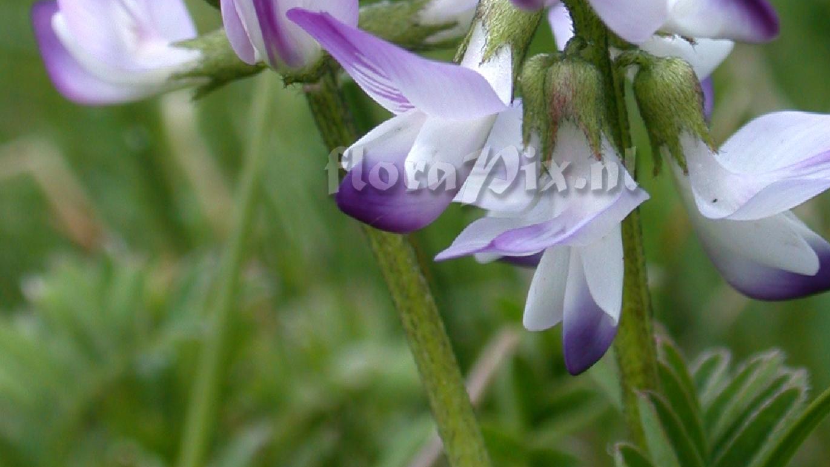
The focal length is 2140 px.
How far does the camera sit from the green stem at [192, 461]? 0.158 m
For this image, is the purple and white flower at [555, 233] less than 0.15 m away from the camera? Yes
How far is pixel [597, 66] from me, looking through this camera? 0.116 m
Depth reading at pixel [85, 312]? 0.181 m
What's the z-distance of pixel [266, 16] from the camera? 0.115 m
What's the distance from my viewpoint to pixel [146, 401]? 0.185 m
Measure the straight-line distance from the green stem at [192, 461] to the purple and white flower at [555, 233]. 0.058 m
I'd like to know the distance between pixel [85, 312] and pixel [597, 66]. 0.078 m
